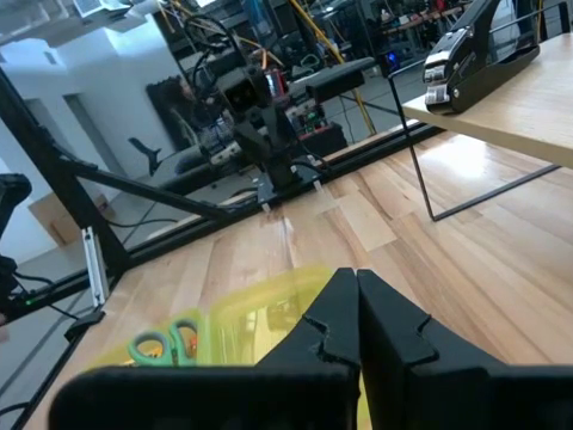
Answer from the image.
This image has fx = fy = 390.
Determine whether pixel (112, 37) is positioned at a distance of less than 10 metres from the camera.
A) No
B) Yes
B
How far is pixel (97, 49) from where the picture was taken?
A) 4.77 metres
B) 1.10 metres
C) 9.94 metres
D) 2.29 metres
A
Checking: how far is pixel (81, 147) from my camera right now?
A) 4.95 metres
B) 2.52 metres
A
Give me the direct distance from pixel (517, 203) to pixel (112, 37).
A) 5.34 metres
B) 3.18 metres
A
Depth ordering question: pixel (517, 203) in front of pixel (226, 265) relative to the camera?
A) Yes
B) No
A
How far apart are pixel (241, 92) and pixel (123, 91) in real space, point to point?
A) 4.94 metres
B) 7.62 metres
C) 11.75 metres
A
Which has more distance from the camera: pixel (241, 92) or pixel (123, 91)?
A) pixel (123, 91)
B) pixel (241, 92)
A
